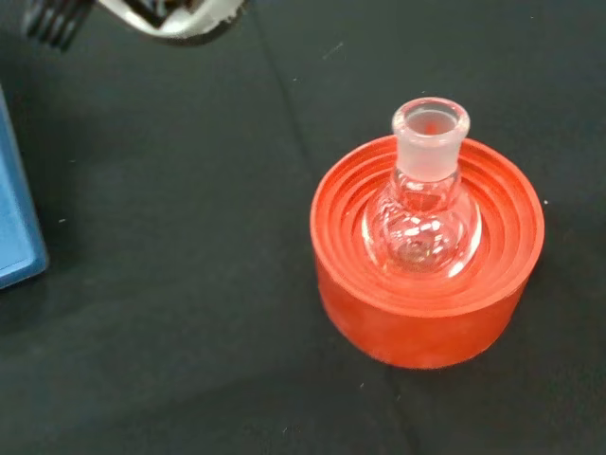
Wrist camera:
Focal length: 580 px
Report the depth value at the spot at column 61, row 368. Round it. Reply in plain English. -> Maybe 27 cm.
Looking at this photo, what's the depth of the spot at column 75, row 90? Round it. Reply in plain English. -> Looks like 38 cm.
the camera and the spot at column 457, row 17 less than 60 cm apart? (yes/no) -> Yes.
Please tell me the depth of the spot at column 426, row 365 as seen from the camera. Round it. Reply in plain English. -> Close to 25 cm.
